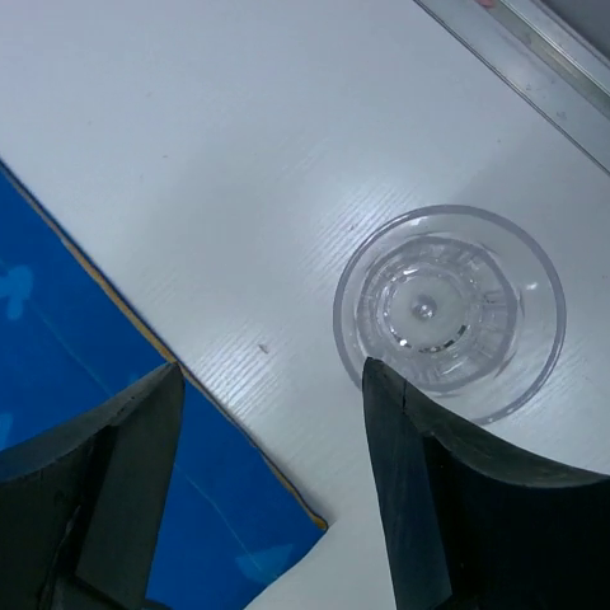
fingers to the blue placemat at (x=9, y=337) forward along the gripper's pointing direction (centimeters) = 10.7
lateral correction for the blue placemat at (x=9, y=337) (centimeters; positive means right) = -17.0
